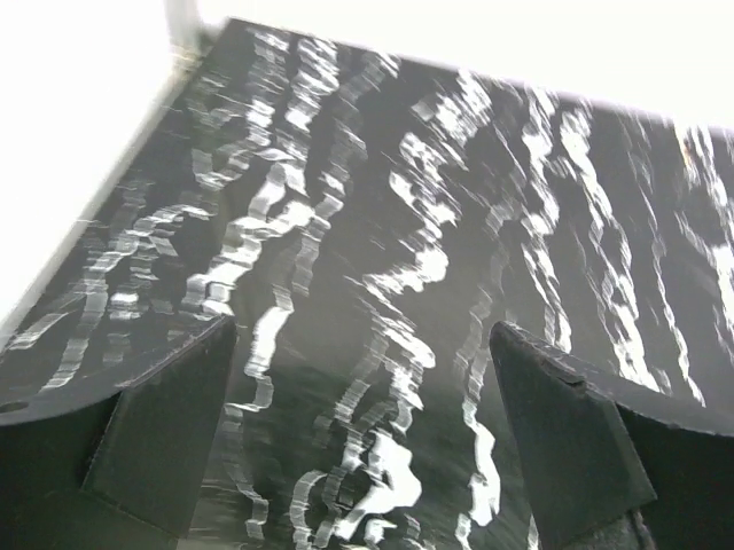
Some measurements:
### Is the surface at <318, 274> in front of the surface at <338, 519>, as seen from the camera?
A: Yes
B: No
B

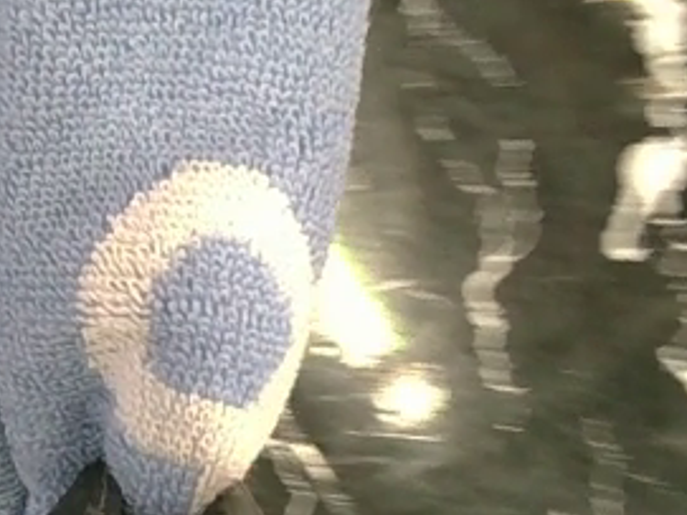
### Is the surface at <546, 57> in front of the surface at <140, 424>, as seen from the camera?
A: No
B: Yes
A

